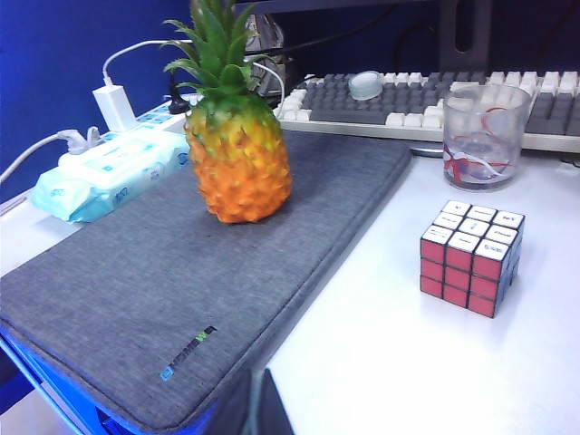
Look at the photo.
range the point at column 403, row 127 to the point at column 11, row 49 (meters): 0.563
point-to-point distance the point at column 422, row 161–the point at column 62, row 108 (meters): 0.563
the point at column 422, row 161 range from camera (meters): 0.510
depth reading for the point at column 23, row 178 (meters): 0.639
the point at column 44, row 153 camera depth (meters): 0.658
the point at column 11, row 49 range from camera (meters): 0.589
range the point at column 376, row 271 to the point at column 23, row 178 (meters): 0.573
